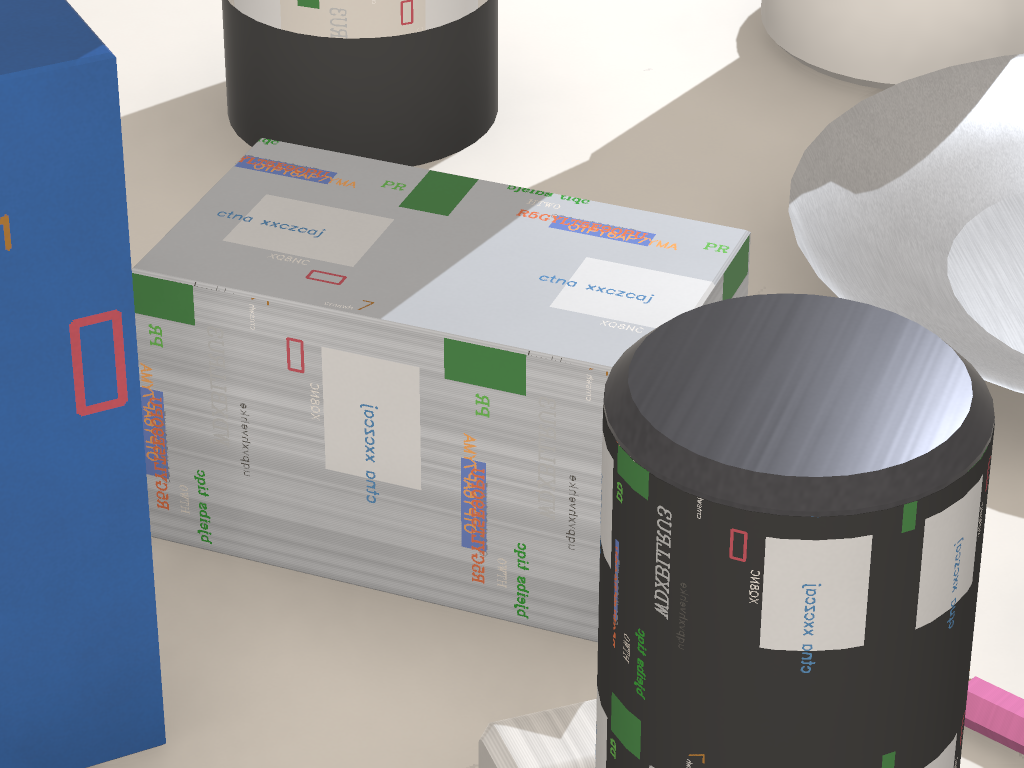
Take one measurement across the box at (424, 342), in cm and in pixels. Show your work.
Real span ≈ 9.4 cm
Endpoints: (367, 587), (464, 176)
Span in the image = √((464 - 367)² + (587 - 176)²) = 422 px
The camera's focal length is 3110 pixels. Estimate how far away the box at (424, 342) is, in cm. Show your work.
Distance from the camera = focal length × real span / span in the image = 3110 × 9.4 / 422 = 69.3 cm
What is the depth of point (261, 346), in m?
0.656
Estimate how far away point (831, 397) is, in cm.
52.0
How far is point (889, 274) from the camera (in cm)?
77.4
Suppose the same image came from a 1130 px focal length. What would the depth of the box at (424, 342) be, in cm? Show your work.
Distance from the camera = focal length × real span / span in the image = 1130 × 9.4 / 422 = 25.2 cm
